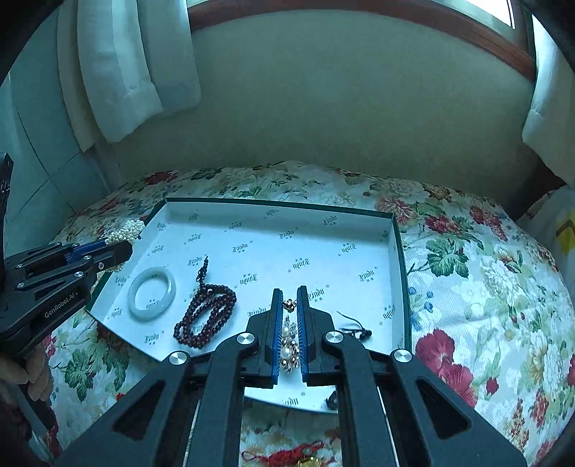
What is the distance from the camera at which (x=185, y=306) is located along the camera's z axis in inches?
8.21

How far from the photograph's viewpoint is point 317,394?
0.473 ft

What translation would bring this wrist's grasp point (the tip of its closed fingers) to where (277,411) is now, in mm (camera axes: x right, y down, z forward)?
(-11, 100, 7)

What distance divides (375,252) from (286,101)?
350mm

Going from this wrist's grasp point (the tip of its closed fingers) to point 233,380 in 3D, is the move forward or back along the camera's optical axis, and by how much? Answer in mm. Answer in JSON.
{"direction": "back", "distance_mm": 73}

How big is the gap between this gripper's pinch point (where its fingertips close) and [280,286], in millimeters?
93

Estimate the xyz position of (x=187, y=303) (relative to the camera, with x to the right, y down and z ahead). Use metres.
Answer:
(-0.109, 0.067, 0.211)

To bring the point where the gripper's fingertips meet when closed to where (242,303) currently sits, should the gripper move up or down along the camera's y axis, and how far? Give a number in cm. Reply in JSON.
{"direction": "down", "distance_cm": 2.5}

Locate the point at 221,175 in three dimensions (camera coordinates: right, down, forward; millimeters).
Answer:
(-147, -140, 443)

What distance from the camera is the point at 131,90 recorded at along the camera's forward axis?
0.794 feet

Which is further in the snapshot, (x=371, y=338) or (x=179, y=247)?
(x=179, y=247)

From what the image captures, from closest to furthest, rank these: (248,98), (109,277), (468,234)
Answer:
(109,277), (468,234), (248,98)

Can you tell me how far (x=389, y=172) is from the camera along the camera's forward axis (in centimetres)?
45.2

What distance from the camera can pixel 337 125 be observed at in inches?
16.04

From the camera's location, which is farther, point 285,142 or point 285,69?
point 285,142

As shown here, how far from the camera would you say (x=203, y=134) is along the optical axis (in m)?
0.458

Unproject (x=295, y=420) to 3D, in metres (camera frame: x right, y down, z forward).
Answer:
(0.004, 0.141, 0.131)

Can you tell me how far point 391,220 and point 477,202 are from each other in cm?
30.2

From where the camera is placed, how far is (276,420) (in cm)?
13.1

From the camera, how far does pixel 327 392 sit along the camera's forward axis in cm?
14.4

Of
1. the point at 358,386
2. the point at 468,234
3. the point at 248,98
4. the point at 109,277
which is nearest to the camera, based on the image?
the point at 358,386

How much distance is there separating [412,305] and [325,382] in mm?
171

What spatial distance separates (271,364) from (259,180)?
0.347m

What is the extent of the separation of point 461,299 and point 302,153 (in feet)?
1.365

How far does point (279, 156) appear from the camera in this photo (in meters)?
0.478

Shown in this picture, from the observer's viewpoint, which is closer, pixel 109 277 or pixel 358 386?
pixel 358 386
